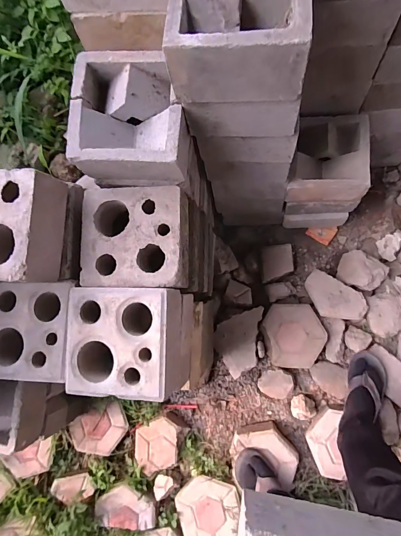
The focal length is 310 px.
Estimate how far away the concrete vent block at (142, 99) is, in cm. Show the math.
Opposite edges: (125, 51), (125, 186)
Real span ~ 25.9 cm
Span in pixels = 186 - 51 = 135 px
Distance from the camera = focal length * real span / span in pixels = 310 * 25.9 / 135 = 59.5 cm
